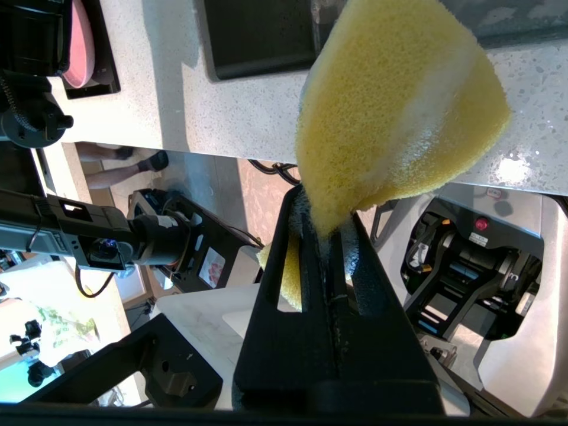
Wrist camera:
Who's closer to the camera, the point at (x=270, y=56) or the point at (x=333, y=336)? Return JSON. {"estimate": "point at (x=333, y=336)"}
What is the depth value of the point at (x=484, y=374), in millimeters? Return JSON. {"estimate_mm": 1070}
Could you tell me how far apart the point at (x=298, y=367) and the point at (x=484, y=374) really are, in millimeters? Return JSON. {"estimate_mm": 1219}
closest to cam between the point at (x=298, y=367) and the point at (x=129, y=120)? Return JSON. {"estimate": "point at (x=298, y=367)"}
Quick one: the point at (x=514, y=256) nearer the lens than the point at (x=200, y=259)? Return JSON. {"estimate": false}
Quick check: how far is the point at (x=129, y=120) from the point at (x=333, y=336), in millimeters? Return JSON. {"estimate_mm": 736}
